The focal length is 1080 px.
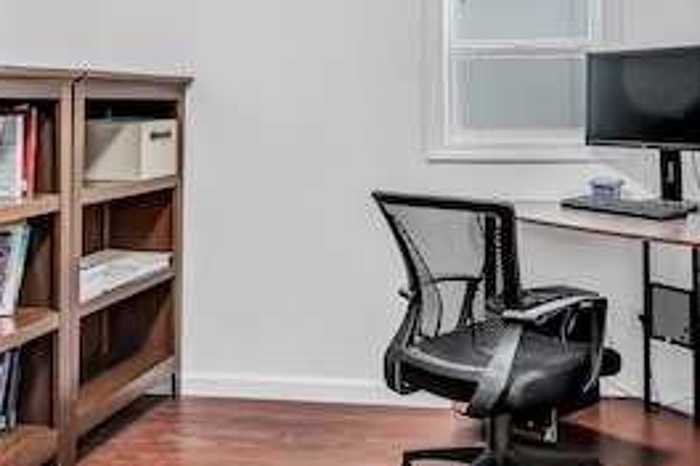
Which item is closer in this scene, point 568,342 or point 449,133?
point 568,342

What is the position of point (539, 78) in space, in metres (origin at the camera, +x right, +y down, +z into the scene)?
(0.77, -0.64, 4.52)

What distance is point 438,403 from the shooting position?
456cm

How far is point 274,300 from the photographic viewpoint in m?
4.63

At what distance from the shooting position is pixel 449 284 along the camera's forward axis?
3.21m

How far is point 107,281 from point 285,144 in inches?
42.1

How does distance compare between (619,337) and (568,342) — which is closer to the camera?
(568,342)

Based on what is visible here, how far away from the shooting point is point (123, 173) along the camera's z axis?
409 cm

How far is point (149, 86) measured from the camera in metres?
4.12

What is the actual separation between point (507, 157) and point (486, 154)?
0.08m

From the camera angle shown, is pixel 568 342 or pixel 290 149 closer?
pixel 568 342

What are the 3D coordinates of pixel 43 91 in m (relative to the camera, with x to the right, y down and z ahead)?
(-0.93, -0.43, 3.19)

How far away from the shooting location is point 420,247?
3.24 metres

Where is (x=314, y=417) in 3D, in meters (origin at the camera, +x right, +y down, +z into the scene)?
(-0.15, 0.74, 4.38)

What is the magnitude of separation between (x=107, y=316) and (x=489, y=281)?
2.06 metres

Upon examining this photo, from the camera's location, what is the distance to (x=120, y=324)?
4.60m

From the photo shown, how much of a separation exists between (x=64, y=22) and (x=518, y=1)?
1.87m

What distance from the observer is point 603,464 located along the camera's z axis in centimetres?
357

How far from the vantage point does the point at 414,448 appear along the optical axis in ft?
12.6

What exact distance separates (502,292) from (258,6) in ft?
6.58

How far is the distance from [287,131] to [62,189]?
4.64ft
